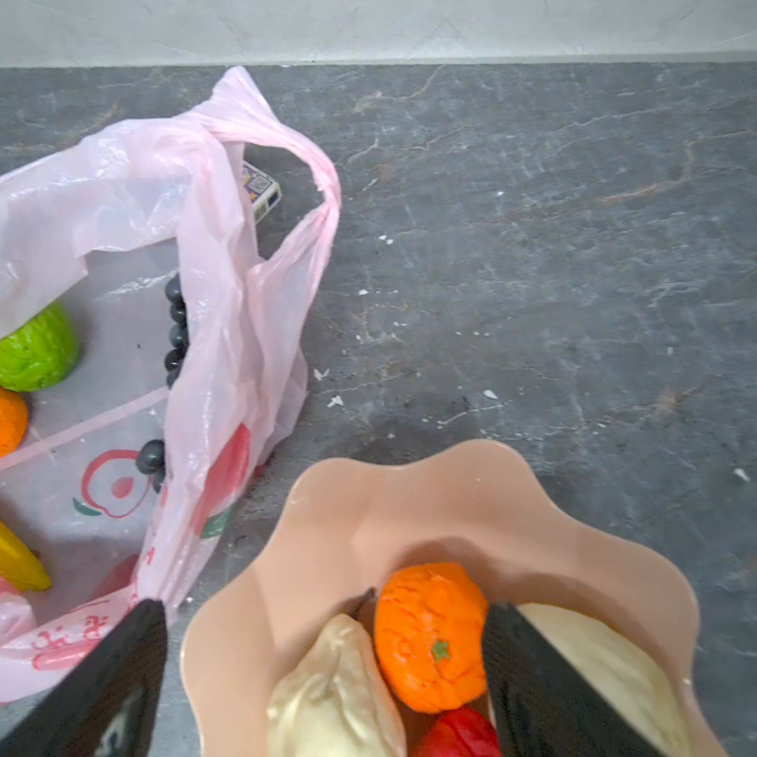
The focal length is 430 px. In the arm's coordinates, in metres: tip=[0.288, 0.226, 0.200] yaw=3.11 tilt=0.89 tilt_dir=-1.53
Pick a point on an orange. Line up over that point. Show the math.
Orange: pixel (431, 612)
Where the gripper would land: (346, 594)
Offset right in the image ≈ 0.044 m
Offset up in the image ≈ -0.007 m
Image right, in the arm's axes = (cos(yaw), sin(yaw)) = (cos(3.11), sin(3.11)) = (-1.000, 0.032)
Image up, in the arm's axes = (-sin(yaw), cos(yaw)) = (-0.032, -1.000)
Move = offset right * image right + offset up * image up = 0.044 * (-1.000, 0.032) + (-0.007) * (-0.032, -1.000) = (-0.044, 0.008) m
New position = tip + move = (0.288, 0.226) + (-0.044, 0.008) = (0.244, 0.234) m
Distance to move = sqrt((-0.044)^2 + 0.008^2) = 0.045 m
Lined up before moving (within 0.02 m)? 0.045 >= 0.02, so no
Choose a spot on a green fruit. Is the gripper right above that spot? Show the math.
Green fruit: pixel (28, 361)
Where the gripper would land: (346, 594)
Offset right in the image ≈ -0.213 m
Offset up in the image ≈ 0.137 m
Image right, in the arm's axes = (cos(yaw), sin(yaw)) = (cos(3.11), sin(3.11)) = (-1.000, 0.032)
Image up, in the arm's axes = (-sin(yaw), cos(yaw)) = (-0.032, -1.000)
Move = offset right * image right + offset up * image up = -0.213 * (-1.000, 0.032) + 0.137 * (-0.032, -1.000) = (0.209, -0.144) m
New position = tip + move = (0.288, 0.226) + (0.209, -0.144) = (0.497, 0.082) m
Distance to move = sqrt(0.209^2 + (-0.144)^2) = 0.254 m
Lined up (within 0.02 m)? 0.254 >= 0.02, so no
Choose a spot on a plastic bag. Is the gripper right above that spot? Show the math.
Plastic bag: pixel (83, 228)
Where the gripper would land: (346, 594)
Offset right in the image ≈ -0.161 m
Offset up in the image ≈ 0.202 m
Image right, in the arm's axes = (cos(yaw), sin(yaw)) = (cos(3.11), sin(3.11)) = (-1.000, 0.032)
Image up, in the arm's axes = (-sin(yaw), cos(yaw)) = (-0.032, -1.000)
Move = offset right * image right + offset up * image up = -0.161 * (-1.000, 0.032) + 0.202 * (-0.032, -1.000) = (0.155, -0.207) m
New position = tip + move = (0.288, 0.226) + (0.155, -0.207) = (0.443, 0.019) m
Distance to move = sqrt(0.155^2 + (-0.207)^2) = 0.259 m
Lined up (within 0.02 m)? 0.259 >= 0.02, so no
